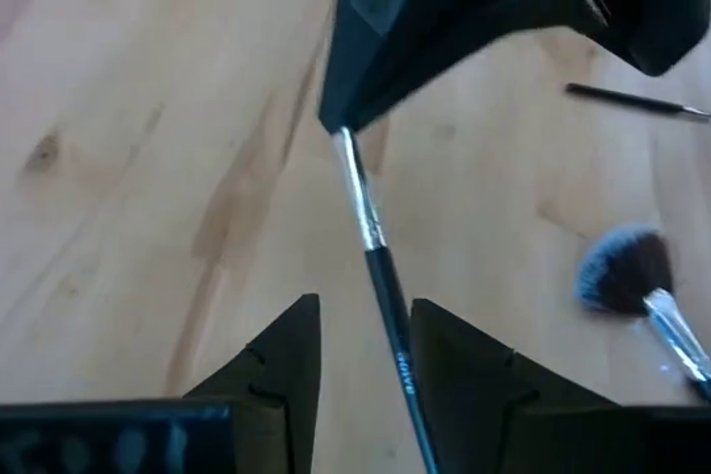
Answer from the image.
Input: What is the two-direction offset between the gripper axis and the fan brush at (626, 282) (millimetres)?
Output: 133 mm right; 35 mm down
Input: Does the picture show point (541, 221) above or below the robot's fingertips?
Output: Above
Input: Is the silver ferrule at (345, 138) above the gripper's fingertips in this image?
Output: Yes
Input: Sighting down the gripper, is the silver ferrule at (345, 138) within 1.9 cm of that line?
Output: No
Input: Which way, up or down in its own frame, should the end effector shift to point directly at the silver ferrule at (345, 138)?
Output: Up
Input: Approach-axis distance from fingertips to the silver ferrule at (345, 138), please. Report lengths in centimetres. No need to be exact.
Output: 3 cm
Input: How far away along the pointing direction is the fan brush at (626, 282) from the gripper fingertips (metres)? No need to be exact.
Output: 0.09 m
